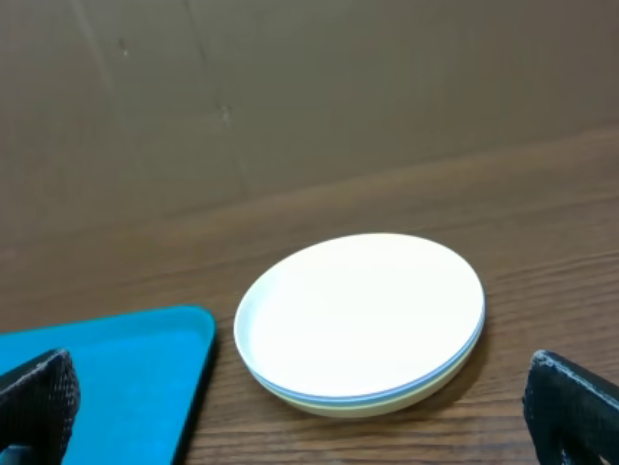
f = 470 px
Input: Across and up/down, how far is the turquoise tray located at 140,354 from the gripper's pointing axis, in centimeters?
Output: In the tool frame, pointing the fingers straight at the turquoise tray located at 140,354 calls for a shift of 13.8 centimeters to the left and 21.4 centimeters down.
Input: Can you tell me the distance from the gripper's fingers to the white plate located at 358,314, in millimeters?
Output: About 283 millimeters from the white plate located at 358,314.
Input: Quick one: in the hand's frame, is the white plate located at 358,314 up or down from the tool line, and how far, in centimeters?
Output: The up/down offset of the white plate located at 358,314 from the tool axis, in the tool frame, is 16.1 centimeters down.
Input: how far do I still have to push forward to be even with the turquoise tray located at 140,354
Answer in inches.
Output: Still 9.4 inches.
